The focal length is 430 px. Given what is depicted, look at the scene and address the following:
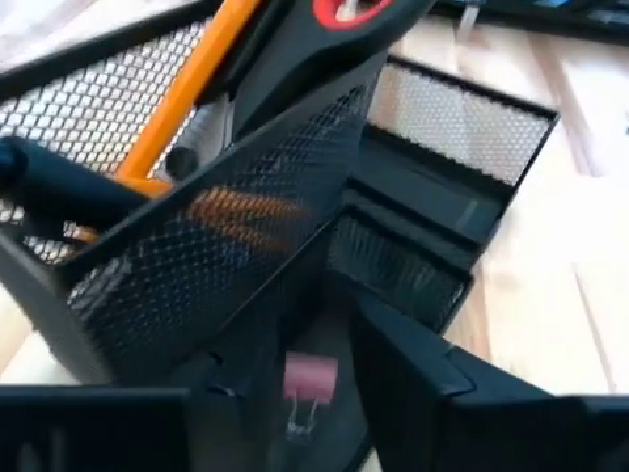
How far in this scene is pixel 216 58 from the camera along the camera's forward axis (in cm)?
11.8

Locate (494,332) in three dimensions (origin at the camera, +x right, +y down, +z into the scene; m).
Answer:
(0.074, 0.040, 0.181)

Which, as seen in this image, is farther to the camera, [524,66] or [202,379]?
[524,66]

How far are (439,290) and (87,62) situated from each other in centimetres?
15.3

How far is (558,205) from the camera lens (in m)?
0.242

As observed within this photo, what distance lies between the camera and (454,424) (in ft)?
0.190

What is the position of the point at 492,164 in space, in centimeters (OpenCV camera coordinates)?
(9.4, -3.8, 23.4)

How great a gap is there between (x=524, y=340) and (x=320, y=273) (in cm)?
8.8

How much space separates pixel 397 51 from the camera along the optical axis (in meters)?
0.352

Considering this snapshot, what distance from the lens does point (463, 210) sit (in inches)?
8.75

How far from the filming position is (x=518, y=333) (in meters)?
0.182

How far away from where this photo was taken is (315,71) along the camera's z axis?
11.4 centimetres

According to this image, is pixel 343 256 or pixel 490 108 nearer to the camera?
pixel 343 256

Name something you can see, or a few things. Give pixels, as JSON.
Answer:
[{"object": "black pen", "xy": [28, 177]}, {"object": "small pink clip", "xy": [307, 378]}]

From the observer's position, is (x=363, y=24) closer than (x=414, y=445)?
No

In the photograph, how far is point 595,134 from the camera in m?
0.298

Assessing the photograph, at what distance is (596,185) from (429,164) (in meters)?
0.101

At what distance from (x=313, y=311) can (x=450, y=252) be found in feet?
0.244
